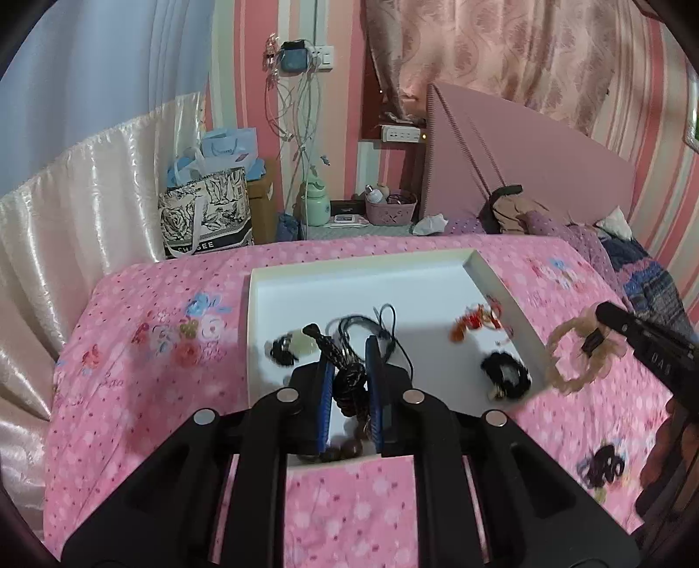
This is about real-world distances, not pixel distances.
1. Next, the distance between pixel (437, 276) and pixel (348, 342).
174mm
2. How far is pixel (351, 280) from me, looking through this camera?
363mm
3. Check whether the distance from the camera to pixel (348, 342) exceeds 440mm. Return a boolean.
false
4. Report the depth value at pixel (305, 339).
282mm
